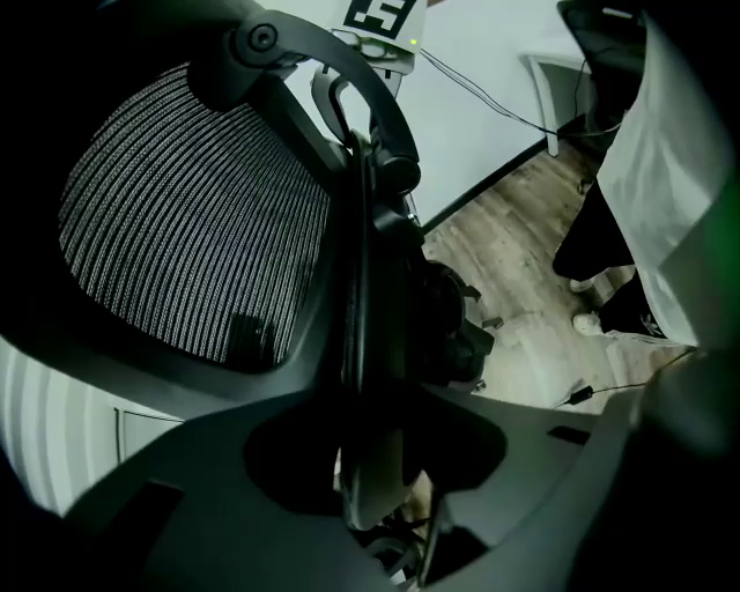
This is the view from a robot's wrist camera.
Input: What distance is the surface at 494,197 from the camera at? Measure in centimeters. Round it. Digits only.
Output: 82
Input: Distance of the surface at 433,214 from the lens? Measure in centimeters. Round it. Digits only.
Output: 100
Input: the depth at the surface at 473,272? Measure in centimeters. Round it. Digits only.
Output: 84
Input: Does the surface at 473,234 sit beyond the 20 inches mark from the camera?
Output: Yes.
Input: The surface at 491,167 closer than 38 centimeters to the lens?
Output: No.
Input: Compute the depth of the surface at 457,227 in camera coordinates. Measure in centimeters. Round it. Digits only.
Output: 95
